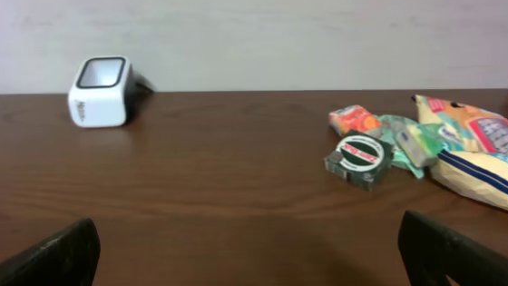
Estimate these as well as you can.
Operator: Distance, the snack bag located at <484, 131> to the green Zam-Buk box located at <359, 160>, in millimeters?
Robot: about 183 millimeters
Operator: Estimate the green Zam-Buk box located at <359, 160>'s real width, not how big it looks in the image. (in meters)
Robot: about 0.064 meters
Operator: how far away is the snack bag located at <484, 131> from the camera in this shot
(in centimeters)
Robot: about 38.6 centimeters
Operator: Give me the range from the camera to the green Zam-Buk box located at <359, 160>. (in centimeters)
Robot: about 36.0 centimeters
